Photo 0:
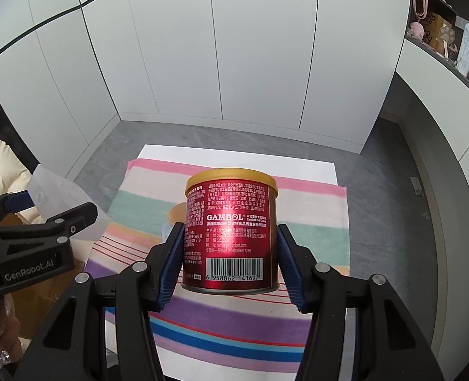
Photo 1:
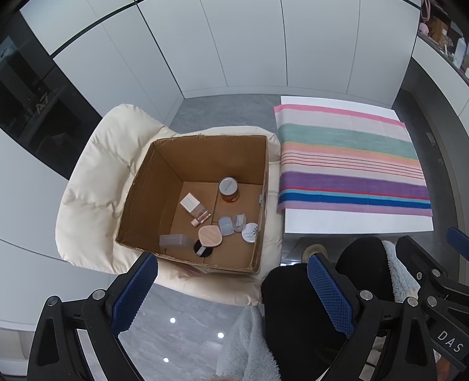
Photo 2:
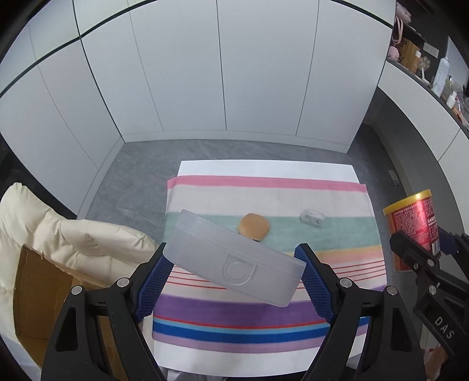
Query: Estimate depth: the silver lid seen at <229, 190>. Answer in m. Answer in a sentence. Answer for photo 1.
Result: The silver lid seen at <229, 190> is at a depth of 0.512m.
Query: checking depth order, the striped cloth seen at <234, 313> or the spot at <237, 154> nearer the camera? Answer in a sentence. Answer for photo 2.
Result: In the comparison between the striped cloth seen at <234, 313> and the spot at <237, 154>, the closer to the camera is the striped cloth seen at <234, 313>.
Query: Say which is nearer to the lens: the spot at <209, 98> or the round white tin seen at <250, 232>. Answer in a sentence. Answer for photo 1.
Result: For the spot at <209, 98> versus the round white tin seen at <250, 232>, closer to the camera is the round white tin seen at <250, 232>.
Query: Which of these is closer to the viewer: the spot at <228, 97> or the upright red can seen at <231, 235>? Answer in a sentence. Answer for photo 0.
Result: Depth-wise, of the spot at <228, 97> and the upright red can seen at <231, 235>, the nearer is the upright red can seen at <231, 235>.
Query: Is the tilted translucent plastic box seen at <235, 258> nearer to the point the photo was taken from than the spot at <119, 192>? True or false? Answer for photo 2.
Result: true
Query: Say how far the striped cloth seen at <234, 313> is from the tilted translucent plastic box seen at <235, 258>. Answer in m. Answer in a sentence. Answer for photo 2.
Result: The vector from the striped cloth seen at <234, 313> to the tilted translucent plastic box seen at <235, 258> has a length of 0.285m.
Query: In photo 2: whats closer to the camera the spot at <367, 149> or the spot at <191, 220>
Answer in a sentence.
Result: The spot at <367, 149> and the spot at <191, 220> differ in depth, and the closer of them is the spot at <191, 220>.
